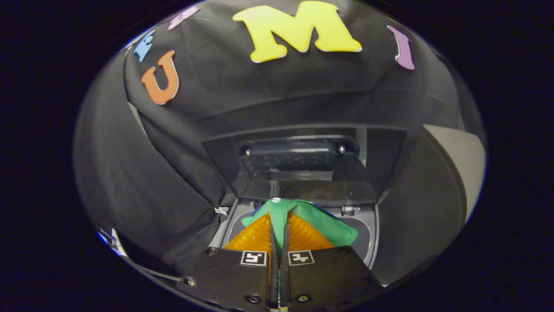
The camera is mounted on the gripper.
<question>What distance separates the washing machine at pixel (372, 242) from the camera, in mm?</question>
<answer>Somewhere near 187 mm.</answer>
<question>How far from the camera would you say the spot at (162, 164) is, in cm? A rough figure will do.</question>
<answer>62 cm.</answer>
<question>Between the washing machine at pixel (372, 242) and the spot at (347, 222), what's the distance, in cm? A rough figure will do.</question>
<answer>Best guess: 9 cm.</answer>
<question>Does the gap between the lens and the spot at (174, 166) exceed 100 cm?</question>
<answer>No.</answer>
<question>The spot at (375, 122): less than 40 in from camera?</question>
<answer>Yes.</answer>
